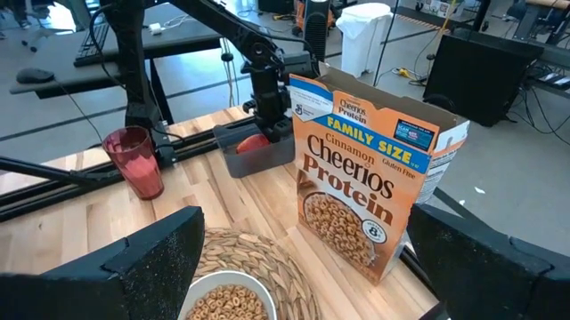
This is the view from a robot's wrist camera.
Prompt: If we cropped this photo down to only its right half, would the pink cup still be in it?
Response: no

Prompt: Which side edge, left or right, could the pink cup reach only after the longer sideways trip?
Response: right

